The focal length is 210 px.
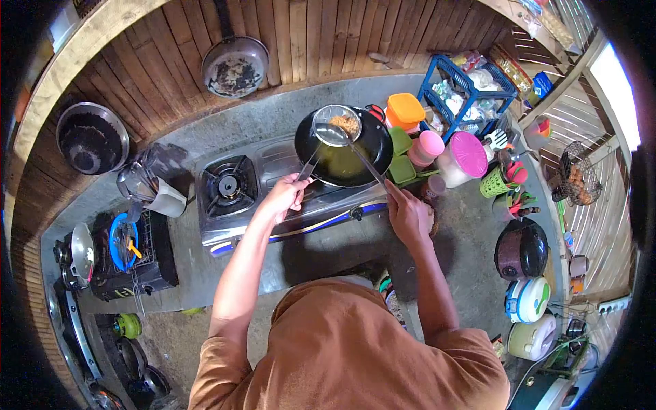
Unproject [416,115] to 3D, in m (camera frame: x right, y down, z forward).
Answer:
(0.383, -0.345, 0.779)

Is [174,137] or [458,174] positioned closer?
[174,137]

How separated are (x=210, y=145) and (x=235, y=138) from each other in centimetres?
10.9

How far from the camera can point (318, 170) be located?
2.401ft

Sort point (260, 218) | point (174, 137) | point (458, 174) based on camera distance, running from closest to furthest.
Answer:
point (260, 218)
point (174, 137)
point (458, 174)

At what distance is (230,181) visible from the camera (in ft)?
2.335

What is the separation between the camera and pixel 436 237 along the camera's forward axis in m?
0.807

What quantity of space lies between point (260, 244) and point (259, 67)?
42.7cm

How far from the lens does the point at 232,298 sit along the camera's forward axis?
32.6cm

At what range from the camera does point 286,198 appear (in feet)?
1.348

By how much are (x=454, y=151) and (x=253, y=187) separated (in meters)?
0.785

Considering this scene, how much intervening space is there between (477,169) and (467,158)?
0.209 ft

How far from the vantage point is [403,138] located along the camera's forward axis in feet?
2.660

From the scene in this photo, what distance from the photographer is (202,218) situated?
2.190 feet

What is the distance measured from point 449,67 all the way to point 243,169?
0.894 metres

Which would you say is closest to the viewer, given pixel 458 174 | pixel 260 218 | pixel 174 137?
pixel 260 218

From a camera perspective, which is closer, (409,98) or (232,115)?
(232,115)

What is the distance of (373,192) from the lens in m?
0.737

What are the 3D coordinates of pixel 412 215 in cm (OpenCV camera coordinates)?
(16.9, 3.4, 38.5)

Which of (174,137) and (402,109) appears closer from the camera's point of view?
(174,137)

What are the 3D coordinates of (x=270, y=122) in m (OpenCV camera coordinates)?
(-0.220, -0.299, 0.775)

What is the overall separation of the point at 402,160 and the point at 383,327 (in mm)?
669

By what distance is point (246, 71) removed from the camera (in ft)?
1.426
